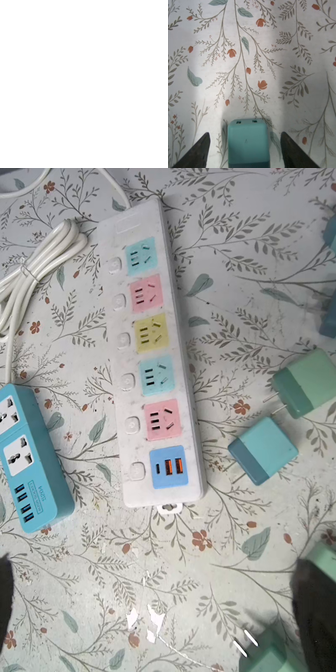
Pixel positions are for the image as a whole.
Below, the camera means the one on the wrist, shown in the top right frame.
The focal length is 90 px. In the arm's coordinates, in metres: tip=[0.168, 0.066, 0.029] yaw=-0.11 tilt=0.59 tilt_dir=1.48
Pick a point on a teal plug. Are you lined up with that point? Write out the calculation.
Teal plug: at (247, 143)
Going straight down, the gripper lands at: (244, 138)
Gap right in the image ≈ 0.004 m
Gap up in the image ≈ -0.005 m
Image right, in the arm's axes = (cos(yaw), sin(yaw)) = (cos(-0.11), sin(-0.11)) = (0.994, -0.110)
Image up, in the arm's axes = (-sin(yaw), cos(yaw)) = (0.110, 0.994)
Move = gap right · image right + gap up · image up = 0.004 · (0.994, -0.110) + (-0.005) · (0.110, 0.994) = (0.003, -0.005) m
Goal = tip + move = (0.168, 0.066) + (0.003, -0.005) = (0.171, 0.061) m
Distance to move = √(0.003² + (-0.005)²) = 0.006 m
Lined up (within 0.02 m)? 0.006 < 0.02, so yes
